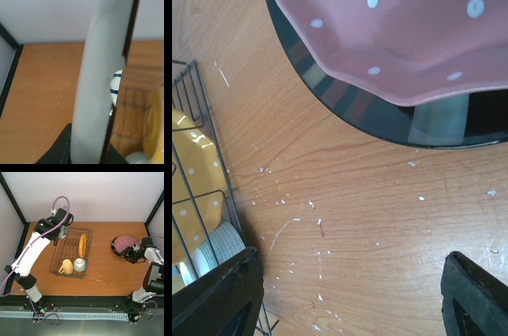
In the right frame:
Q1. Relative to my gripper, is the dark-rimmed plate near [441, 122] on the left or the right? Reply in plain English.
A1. In this image, the dark-rimmed plate near [441, 122] sits on the gripper's right.

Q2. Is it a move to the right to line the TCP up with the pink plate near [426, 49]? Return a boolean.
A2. true

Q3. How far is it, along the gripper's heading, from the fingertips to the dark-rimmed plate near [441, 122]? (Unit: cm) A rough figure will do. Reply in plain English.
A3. Along the gripper's pointing direction, the dark-rimmed plate near [441, 122] lies ahead of the fingertips by 5 cm.

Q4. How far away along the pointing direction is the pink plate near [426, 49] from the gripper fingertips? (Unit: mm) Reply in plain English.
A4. Ignoring sideways offset, the pink plate near [426, 49] is ahead of the fingertips along the approach axis by 62 mm.

